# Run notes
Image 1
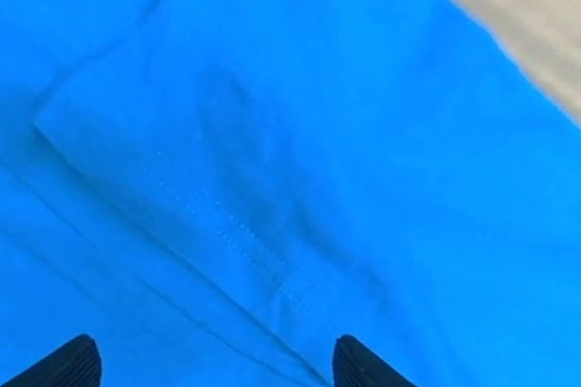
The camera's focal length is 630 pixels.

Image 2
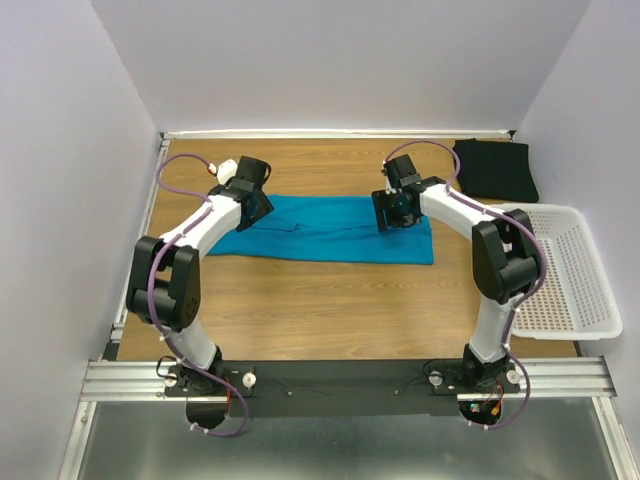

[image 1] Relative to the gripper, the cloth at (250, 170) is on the right.
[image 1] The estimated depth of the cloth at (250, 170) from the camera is 209 millimetres.
